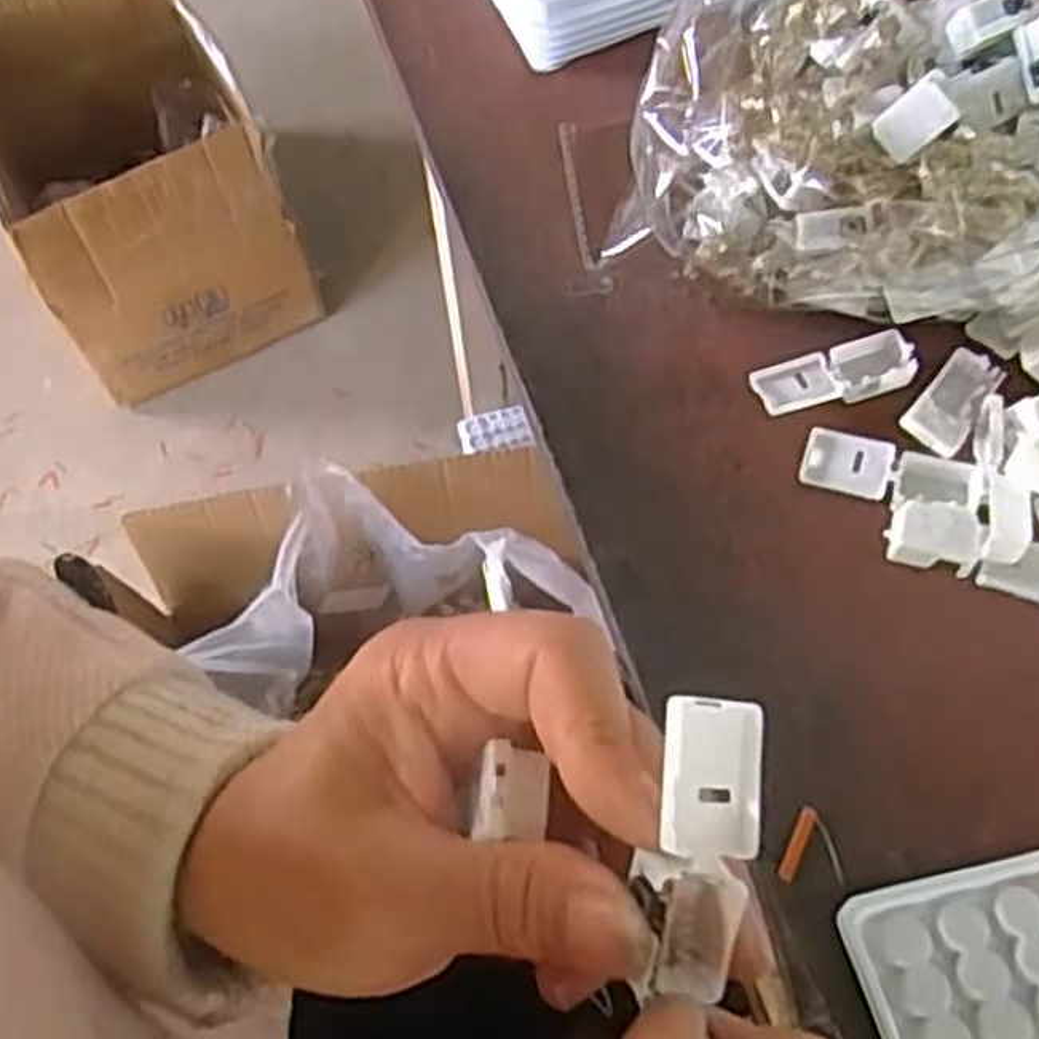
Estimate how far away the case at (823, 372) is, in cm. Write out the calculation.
Edges: (759, 402), (916, 353)
Real size ≈ 5.8 cm
Size in pixels = √((916 - 759)² + (402 - 353)²) = 164 px
Focal length ≈ 1100 px
Distance from the camera = focal length × real size / size in pixels = 1100 × 5.8 / 164 = 38.9 cm
